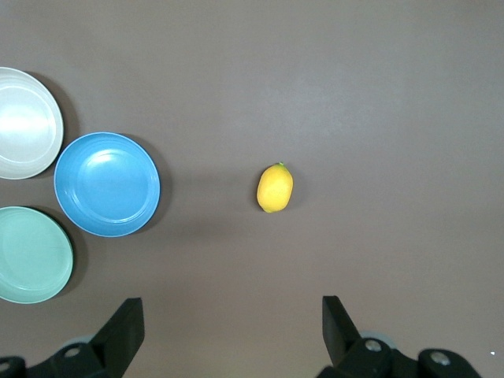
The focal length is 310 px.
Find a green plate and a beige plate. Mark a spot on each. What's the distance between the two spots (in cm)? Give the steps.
Green plate: pixel (31, 254), depth ≈ 60.3 cm
Beige plate: pixel (27, 121), depth ≈ 57.0 cm
Offset in the image plane ≈ 25.9 cm
Depth offset = 60.3 − 57.0 = 3.3 cm
Straight-line distance = √(offset in the image plane² + depth offset²) = √(25.9² + 3.3²) = 26.1 cm
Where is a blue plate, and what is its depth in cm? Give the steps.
Location: (108, 183)
Edges: (53, 185), (160, 185)
Size in the image = 160 − 53 = 107 px
Actual size ≈ 19.9 cm
Distance from the camera = focal length × actual size / size in the image = 310 × 19.9 / 107 = 57.7 cm
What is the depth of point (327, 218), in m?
0.598
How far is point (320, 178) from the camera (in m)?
0.586
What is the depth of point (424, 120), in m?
0.565
